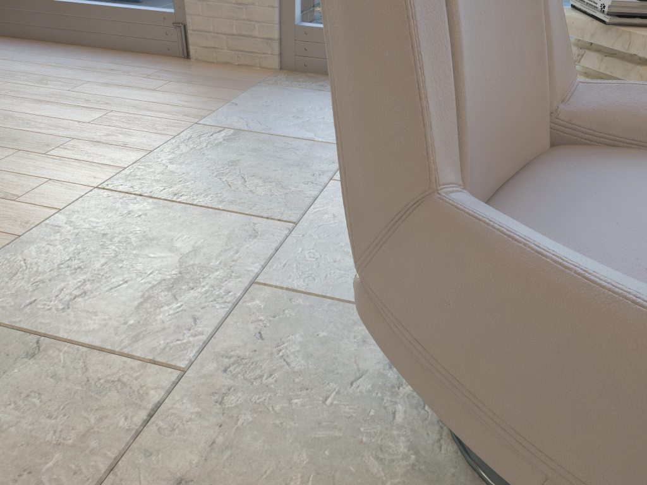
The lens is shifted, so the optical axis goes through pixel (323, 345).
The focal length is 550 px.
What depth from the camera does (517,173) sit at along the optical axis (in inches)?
38.7

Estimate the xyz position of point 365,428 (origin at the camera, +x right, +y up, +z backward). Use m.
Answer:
(0.08, -0.16, -1.04)

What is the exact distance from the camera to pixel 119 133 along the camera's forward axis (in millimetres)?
2202

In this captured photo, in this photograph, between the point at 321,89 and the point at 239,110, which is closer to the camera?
the point at 239,110

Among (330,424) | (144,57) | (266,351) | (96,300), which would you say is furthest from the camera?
(144,57)

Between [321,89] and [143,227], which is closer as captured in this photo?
[143,227]

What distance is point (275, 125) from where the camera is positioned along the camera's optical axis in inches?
92.2

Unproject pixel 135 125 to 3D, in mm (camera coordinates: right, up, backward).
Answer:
(-777, 906, -2276)

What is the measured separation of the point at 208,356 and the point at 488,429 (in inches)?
27.6

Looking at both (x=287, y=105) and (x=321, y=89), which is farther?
(x=321, y=89)

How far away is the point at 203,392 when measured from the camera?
1.10 metres

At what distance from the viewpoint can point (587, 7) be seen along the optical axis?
1756 mm

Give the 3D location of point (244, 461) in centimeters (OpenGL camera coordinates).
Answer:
(-14, -21, -97)

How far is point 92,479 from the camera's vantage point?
928 mm

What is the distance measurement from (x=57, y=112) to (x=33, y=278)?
4.47 feet

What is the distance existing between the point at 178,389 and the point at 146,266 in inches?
19.2

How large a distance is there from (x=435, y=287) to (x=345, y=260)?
2.89 feet

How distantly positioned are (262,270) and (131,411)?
563 millimetres

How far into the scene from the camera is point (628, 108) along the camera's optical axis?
102cm

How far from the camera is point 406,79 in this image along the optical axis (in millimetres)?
620

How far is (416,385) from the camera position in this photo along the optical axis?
71 centimetres

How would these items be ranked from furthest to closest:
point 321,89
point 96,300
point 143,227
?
point 321,89 > point 143,227 > point 96,300

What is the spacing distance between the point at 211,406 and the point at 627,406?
2.48 feet
